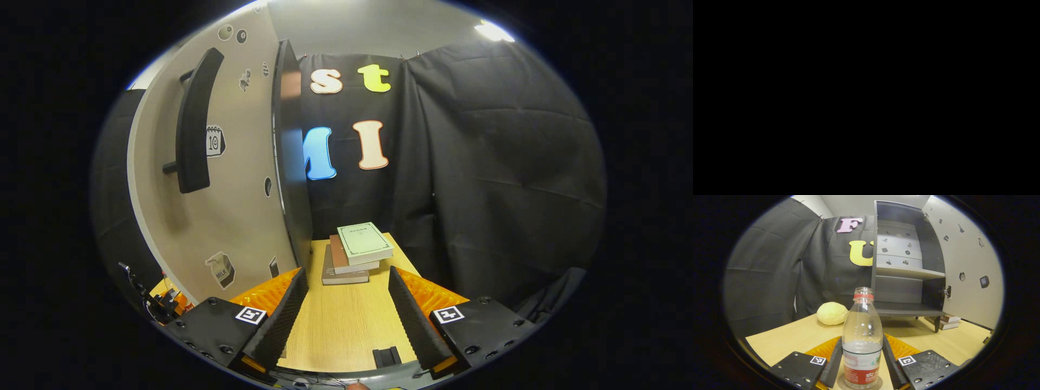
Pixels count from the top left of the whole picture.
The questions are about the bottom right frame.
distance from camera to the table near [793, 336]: 0.285 m
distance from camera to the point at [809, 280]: 0.858 m
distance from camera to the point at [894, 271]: 0.442 m
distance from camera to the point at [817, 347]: 0.085 m
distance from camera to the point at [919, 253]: 0.636 m
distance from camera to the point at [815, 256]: 0.818 m
